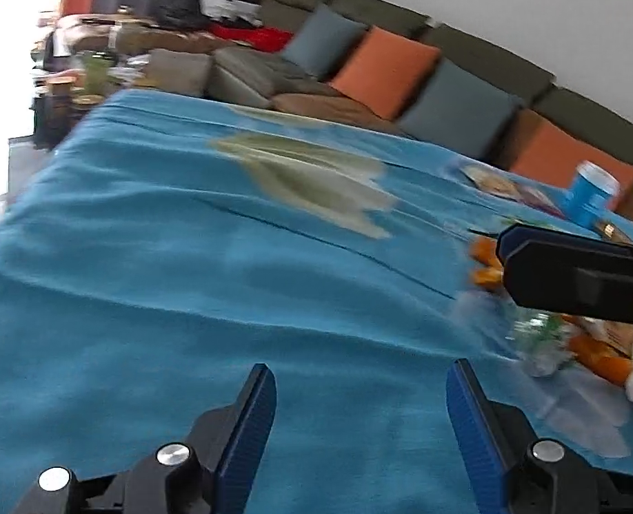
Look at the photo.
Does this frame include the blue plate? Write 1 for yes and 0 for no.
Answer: 0
